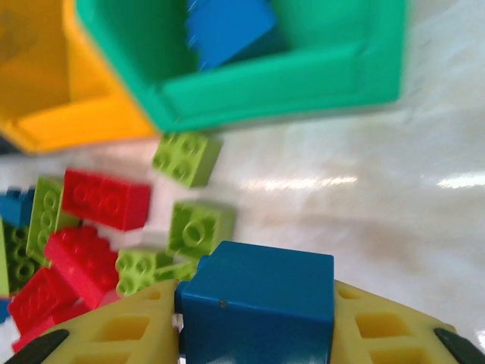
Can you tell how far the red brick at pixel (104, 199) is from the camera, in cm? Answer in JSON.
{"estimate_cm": 20.2}
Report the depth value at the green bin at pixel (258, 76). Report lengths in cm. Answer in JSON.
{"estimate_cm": 12.9}
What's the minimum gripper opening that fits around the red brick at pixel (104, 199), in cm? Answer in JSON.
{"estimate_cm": 3.3}
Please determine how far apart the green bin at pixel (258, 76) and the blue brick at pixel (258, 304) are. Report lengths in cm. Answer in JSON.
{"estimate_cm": 9.7}
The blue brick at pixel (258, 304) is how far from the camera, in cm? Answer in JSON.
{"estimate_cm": 6.7}
